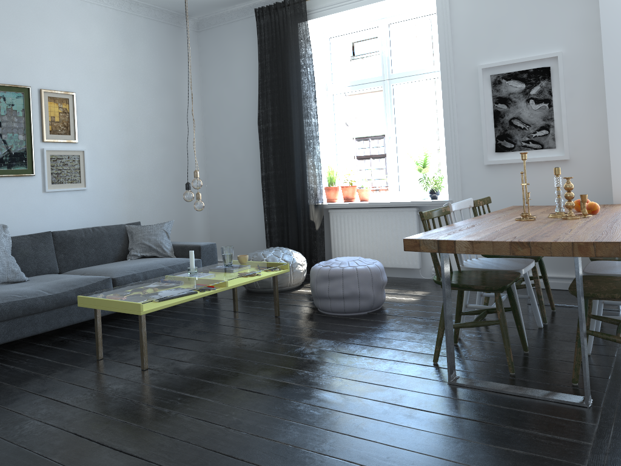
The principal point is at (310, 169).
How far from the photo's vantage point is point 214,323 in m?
4.01

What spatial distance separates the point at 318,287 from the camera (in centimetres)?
409

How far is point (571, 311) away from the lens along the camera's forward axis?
12.3 feet

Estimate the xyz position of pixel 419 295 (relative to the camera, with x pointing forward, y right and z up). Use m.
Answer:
(4.54, 0.93, -1.07)

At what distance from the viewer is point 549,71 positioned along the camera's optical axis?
175 inches

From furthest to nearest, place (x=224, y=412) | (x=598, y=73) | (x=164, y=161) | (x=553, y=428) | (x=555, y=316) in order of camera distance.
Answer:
(x=164, y=161), (x=598, y=73), (x=555, y=316), (x=224, y=412), (x=553, y=428)

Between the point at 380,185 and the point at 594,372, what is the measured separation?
3.42m

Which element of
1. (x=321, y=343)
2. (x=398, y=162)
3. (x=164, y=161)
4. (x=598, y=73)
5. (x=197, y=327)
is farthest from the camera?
(x=164, y=161)

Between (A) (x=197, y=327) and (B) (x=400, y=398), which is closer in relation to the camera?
(B) (x=400, y=398)

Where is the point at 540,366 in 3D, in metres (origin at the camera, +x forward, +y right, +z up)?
(2.75, 1.18, -1.02)

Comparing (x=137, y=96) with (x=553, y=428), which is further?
(x=137, y=96)

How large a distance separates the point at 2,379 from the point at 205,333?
1.24 m

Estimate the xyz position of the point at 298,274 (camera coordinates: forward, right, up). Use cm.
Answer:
(507, -12, -100)

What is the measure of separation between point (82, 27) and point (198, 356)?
3723mm

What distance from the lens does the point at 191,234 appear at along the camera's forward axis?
6443 millimetres

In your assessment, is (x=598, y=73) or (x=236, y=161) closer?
(x=598, y=73)

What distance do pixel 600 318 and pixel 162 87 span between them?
16.5ft

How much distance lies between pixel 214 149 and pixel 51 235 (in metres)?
2.40

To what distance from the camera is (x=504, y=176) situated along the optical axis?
15.4 feet

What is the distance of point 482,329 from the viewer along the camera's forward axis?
11.3 feet

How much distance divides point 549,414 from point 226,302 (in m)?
3.03

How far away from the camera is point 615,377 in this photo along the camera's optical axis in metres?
2.55

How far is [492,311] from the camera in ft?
9.94
